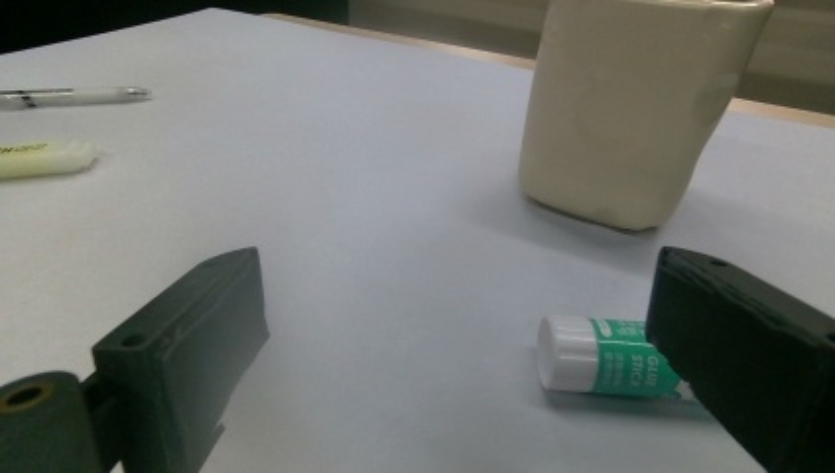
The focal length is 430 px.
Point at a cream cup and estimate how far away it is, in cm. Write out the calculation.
Location: (633, 109)
Edges: (531, 82), (719, 120)
Apparent size = √((719 - 531)² + (120 - 82)²) = 192 px
Physical size ≈ 8.1 cm
Depth = focal length × physical size / apparent size = 430 × 8.1 / 192 = 18.1 cm
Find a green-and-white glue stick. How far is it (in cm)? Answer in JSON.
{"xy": [595, 359], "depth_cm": 13.7}
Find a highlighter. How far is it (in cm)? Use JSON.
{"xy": [44, 160], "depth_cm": 25.1}
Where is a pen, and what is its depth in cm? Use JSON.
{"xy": [71, 95], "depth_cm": 33.5}
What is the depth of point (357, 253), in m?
0.208
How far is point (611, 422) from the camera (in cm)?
14.3
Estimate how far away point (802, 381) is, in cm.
6.1
